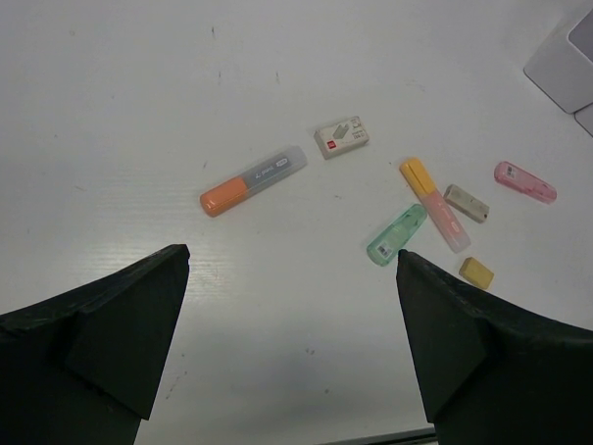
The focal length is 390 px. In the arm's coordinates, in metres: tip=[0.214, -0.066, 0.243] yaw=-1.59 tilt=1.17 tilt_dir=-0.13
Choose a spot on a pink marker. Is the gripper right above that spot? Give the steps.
Pink marker: pixel (512, 175)
Spot straight below the gripper: (240, 294)
Gap right in the picture ~ 0.314 m
Gap up in the picture ~ 0.146 m
Picture right, in the arm's axes = (cos(yaw), sin(yaw)) = (cos(-1.59), sin(-1.59)) = (-0.019, -1.000)
Picture up, in the arm's axes = (-sin(yaw), cos(yaw)) = (1.000, -0.019)
Move = gap right * picture right + gap up * picture up = 0.314 * (-0.019, -1.000) + 0.146 * (1.000, -0.019) = (0.140, -0.317) m
Target = tip + move = (0.214, -0.066) + (0.140, -0.317) = (0.354, -0.383) m
Length of the move = sqrt(0.140**2 + (-0.317)**2) = 0.347 m
Lined up (within 0.02 m)? 0.347 >= 0.02, so no
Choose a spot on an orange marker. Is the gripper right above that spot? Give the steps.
Orange marker: pixel (270, 171)
Spot straight below the gripper: (240, 294)
Gap right in the picture ~ 0.022 m
Gap up in the picture ~ 0.123 m
Picture right, in the arm's axes = (cos(yaw), sin(yaw)) = (cos(-1.59), sin(-1.59)) = (-0.019, -1.000)
Picture up, in the arm's axes = (-sin(yaw), cos(yaw)) = (1.000, -0.019)
Move = gap right * picture right + gap up * picture up = 0.022 * (-0.019, -1.000) + 0.123 * (1.000, -0.019) = (0.123, -0.024) m
Target = tip + move = (0.214, -0.066) + (0.123, -0.024) = (0.337, -0.090) m
Length of the move = sqrt(0.123**2 + (-0.024)**2) = 0.125 m
Lined up (within 0.02 m)? 0.125 >= 0.02, so no
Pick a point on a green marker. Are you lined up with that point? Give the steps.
Green marker: pixel (394, 238)
Spot straight below the gripper: (240, 294)
Gap right in the picture ~ 0.156 m
Gap up in the picture ~ 0.061 m
Picture right, in the arm's axes = (cos(yaw), sin(yaw)) = (cos(-1.59), sin(-1.59)) = (-0.019, -1.000)
Picture up, in the arm's axes = (-sin(yaw), cos(yaw)) = (1.000, -0.019)
Move = gap right * picture right + gap up * picture up = 0.156 * (-0.019, -1.000) + 0.061 * (1.000, -0.019) = (0.058, -0.157) m
Target = tip + move = (0.214, -0.066) + (0.058, -0.157) = (0.272, -0.223) m
Length of the move = sqrt(0.058**2 + (-0.157)**2) = 0.167 m
Lined up (within 0.02 m)? 0.167 >= 0.02, so no
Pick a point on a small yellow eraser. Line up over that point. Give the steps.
Small yellow eraser: pixel (474, 272)
Spot straight below the gripper: (240, 294)
Gap right in the picture ~ 0.252 m
Gap up in the picture ~ 0.028 m
Picture right, in the arm's axes = (cos(yaw), sin(yaw)) = (cos(-1.59), sin(-1.59)) = (-0.019, -1.000)
Picture up, in the arm's axes = (-sin(yaw), cos(yaw)) = (1.000, -0.019)
Move = gap right * picture right + gap up * picture up = 0.252 * (-0.019, -1.000) + 0.028 * (1.000, -0.019) = (0.023, -0.253) m
Target = tip + move = (0.214, -0.066) + (0.023, -0.253) = (0.237, -0.319) m
Length of the move = sqrt(0.023**2 + (-0.253)**2) = 0.254 m
Lined up before the move (within 0.02 m)? 0.254 >= 0.02, so no
